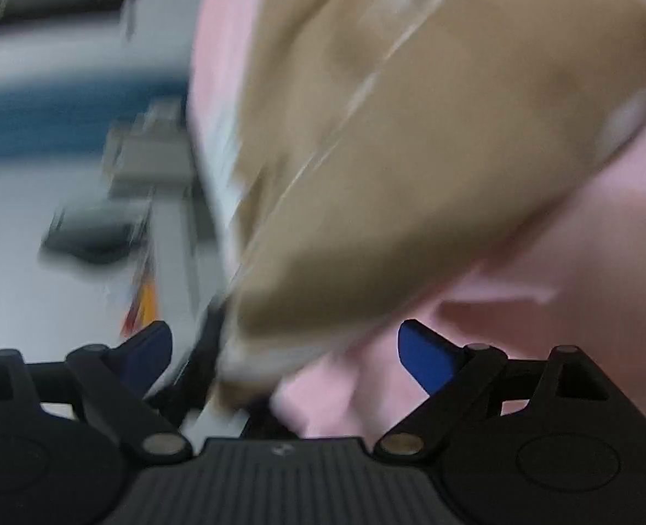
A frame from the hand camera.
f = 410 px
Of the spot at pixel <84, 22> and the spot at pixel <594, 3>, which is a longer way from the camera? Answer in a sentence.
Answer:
In this photo, of the spot at pixel <84, 22> and the spot at pixel <594, 3>, the more distant one is the spot at pixel <84, 22>.
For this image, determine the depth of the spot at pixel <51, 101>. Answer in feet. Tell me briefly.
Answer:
The spot at pixel <51, 101> sits 5.0 ft from the camera.
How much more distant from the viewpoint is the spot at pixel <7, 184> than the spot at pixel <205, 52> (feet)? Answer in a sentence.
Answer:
The range offset of the spot at pixel <7, 184> beyond the spot at pixel <205, 52> is 3.8 ft.
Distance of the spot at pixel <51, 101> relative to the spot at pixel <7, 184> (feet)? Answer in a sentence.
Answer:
The spot at pixel <7, 184> and the spot at pixel <51, 101> sit about 1.9 ft from each other.
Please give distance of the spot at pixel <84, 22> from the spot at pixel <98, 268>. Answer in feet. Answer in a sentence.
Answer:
The estimated distance from the spot at pixel <98, 268> to the spot at pixel <84, 22> is 3.8 ft.
